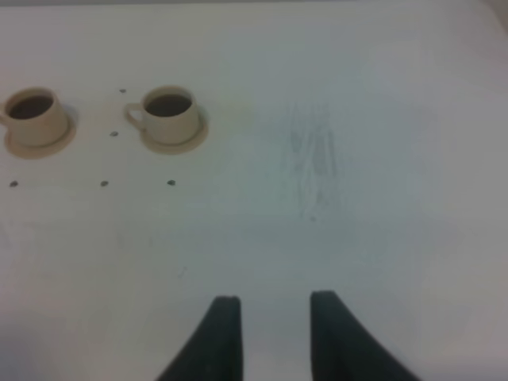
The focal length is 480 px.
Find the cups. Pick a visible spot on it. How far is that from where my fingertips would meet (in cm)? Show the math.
Where the fingertips would meet: at (271, 316), depth ≈ 12.0 cm
Cups: at (34, 118), depth ≈ 47.3 cm
Forward = object depth - fingertip depth = 47.3 - 12.0 = 35.3 cm
Right of the fingertips ≈ -21.8 cm
Down from the fingertips ≈ -10.5 cm
Straight-line distance = sqrt(forward^2 + right^2 + down^2) = sqrt(35.3^2 + (-21.8)^2 + (-10.5)^2) = 42.8 cm
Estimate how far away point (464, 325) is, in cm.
10.8
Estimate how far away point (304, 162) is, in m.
0.49
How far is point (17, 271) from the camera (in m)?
0.41
